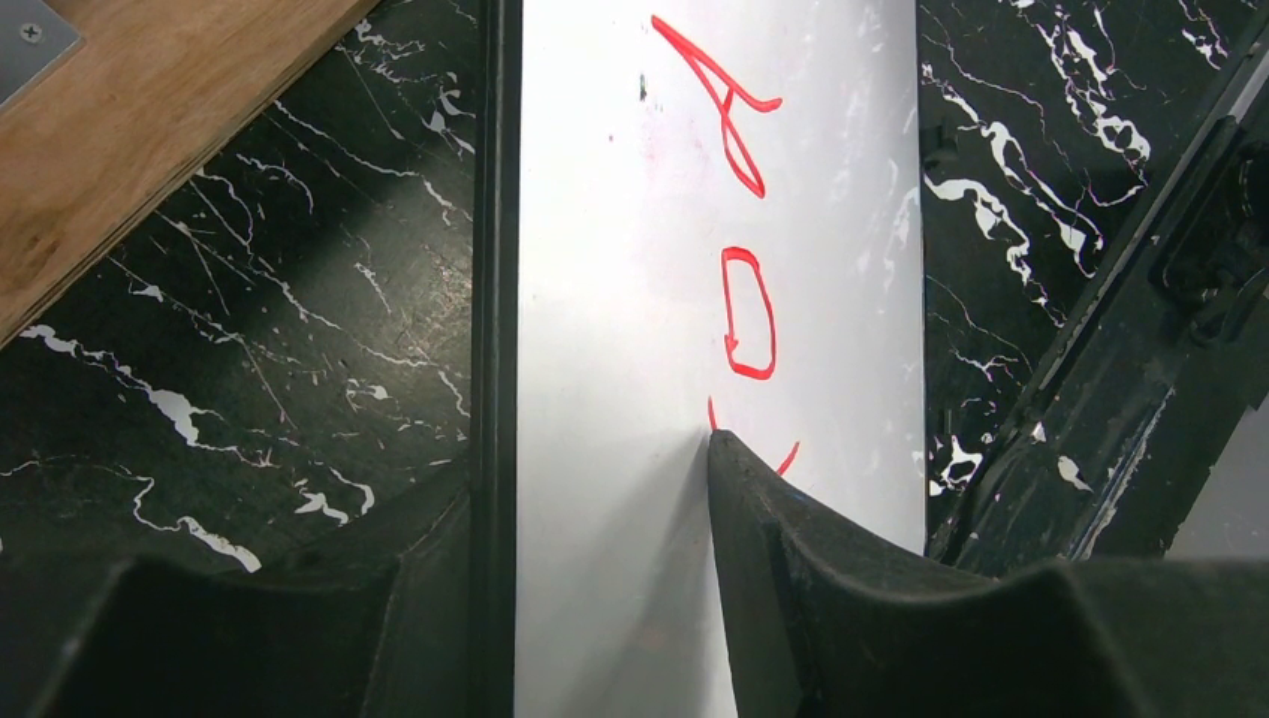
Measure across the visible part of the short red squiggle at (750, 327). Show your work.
True size ≈ 3.3 cm
Edges: (747, 249), (752, 378)
Size in the image = √((752 − 747)² + (378 − 249)²) = 129 px
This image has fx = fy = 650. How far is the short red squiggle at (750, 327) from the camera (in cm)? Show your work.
Depth = focal length × true size ÷ size in the image = 650 × 3.3 ÷ 129 = 16.6 cm
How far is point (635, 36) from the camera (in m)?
0.13
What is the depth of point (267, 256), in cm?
28.6
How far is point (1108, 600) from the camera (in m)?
0.03
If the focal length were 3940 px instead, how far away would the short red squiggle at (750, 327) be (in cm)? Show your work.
Depth = focal length × true size ÷ size in the image = 3940 × 3.3 ÷ 129 = 100.8 cm
